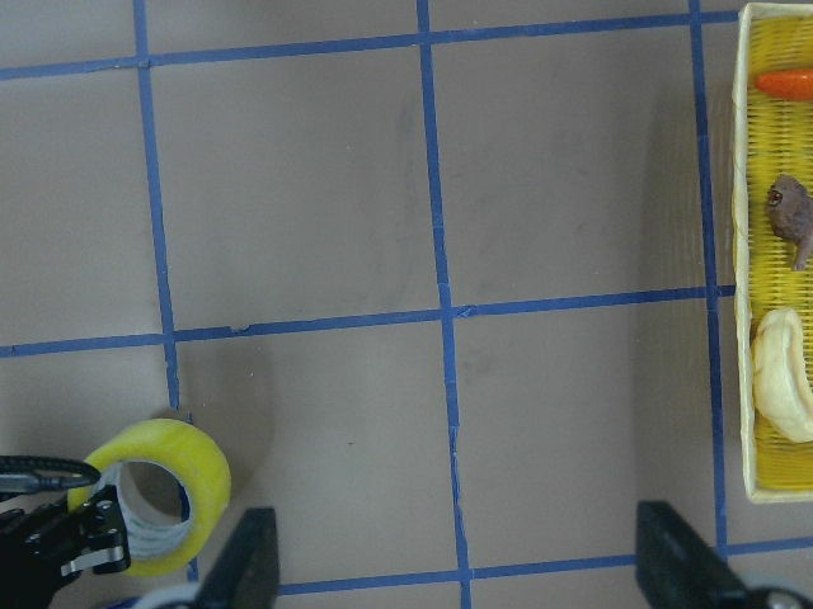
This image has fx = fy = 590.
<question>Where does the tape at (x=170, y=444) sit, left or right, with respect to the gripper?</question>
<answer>left</answer>
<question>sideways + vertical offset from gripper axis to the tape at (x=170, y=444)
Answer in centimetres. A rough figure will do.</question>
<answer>20 to the left, 8 down</answer>
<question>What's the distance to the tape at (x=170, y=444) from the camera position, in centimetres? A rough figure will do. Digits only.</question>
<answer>46</answer>
